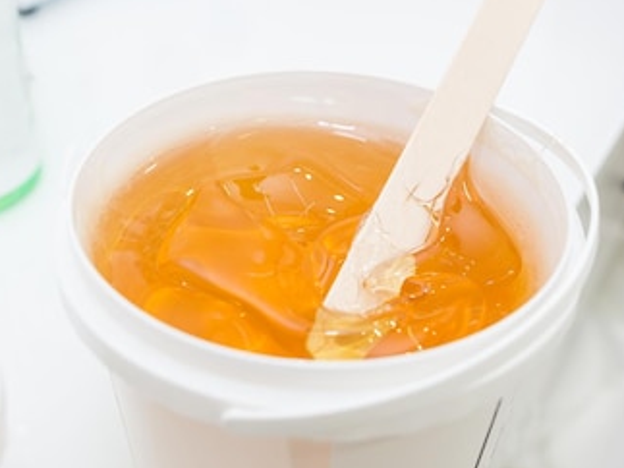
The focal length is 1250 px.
[INFO] distance from camera to the bucket rim near [313, 374] (mm): 290
[INFO] estimated depth of the point at [149, 227] (mm): 350
[INFO] distance camera to the point at [228, 149] (mm): 380
